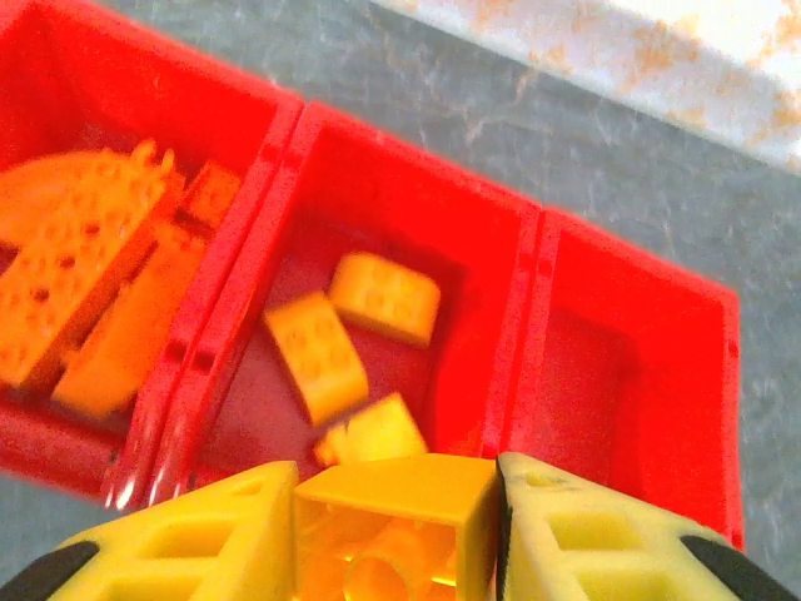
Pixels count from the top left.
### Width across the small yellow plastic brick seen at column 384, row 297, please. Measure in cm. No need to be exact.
4 cm

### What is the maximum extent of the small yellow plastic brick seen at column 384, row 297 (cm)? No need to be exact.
6 cm

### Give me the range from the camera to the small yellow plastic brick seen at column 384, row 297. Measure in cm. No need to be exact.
26 cm

